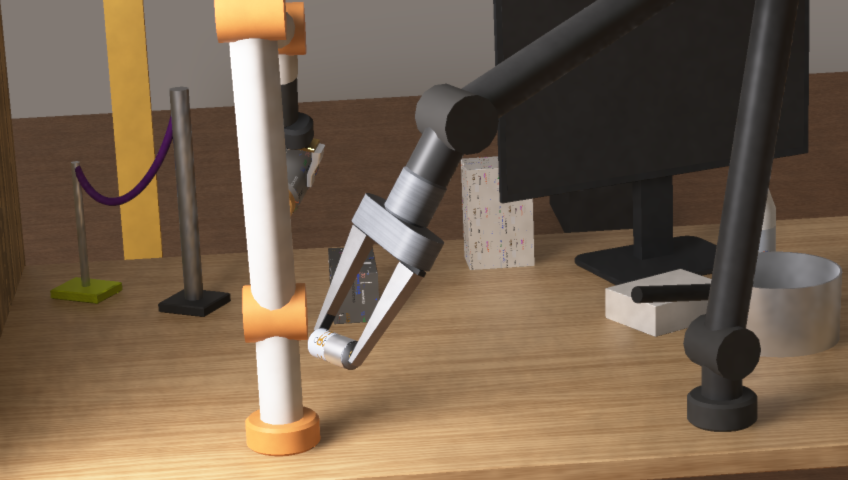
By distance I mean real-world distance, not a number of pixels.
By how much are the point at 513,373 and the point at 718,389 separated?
0.330 metres

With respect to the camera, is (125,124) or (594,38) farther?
(125,124)

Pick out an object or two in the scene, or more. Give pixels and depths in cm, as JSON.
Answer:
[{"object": "pot", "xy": [776, 309], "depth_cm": 285.7}, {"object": "monitor", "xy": [640, 119], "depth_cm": 321.4}]

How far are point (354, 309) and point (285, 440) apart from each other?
0.500m

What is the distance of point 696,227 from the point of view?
136.90 inches

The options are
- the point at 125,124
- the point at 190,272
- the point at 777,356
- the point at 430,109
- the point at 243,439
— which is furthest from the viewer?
the point at 125,124

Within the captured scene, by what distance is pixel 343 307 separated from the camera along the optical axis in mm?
3076

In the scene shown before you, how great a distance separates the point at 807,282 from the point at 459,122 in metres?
0.864

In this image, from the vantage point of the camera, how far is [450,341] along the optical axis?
299.2 cm

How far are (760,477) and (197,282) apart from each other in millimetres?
1443

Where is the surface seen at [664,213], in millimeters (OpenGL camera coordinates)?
(362, 40, -3284)

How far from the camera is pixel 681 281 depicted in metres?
3.063

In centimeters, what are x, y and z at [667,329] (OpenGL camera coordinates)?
(33.3, -12.2, -298.3)

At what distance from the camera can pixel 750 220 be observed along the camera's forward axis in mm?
2584

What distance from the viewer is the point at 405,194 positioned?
92.14 inches

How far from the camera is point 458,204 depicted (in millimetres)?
6118

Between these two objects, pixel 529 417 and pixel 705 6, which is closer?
pixel 529 417

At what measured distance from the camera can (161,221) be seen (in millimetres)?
6073
